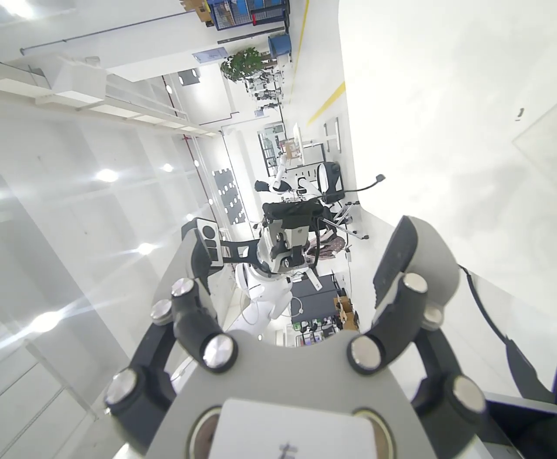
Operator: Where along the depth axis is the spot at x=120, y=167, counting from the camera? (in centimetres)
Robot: 482.3 cm, roughly.
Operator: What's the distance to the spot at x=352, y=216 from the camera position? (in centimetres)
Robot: The depth is 303.6 cm.
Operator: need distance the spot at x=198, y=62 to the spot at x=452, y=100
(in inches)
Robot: Best guess: 228.9 in.
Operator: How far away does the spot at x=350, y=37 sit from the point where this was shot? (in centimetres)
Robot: Roughly 48.3 cm.
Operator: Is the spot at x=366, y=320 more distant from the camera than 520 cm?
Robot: no
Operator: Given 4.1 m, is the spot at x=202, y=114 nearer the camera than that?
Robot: no
